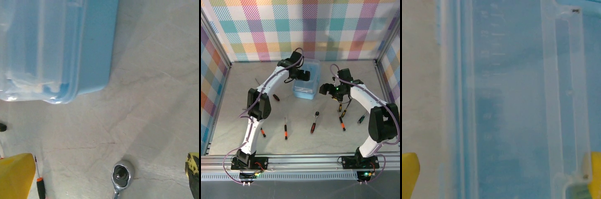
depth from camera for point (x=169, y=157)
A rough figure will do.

18 centimeters

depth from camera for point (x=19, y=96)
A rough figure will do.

15 centimeters

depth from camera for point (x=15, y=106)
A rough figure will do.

37 centimeters

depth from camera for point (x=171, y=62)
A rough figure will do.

17 centimeters

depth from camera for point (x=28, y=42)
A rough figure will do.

14 centimeters

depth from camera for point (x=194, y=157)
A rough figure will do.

8 centimeters

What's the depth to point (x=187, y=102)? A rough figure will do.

16 centimeters

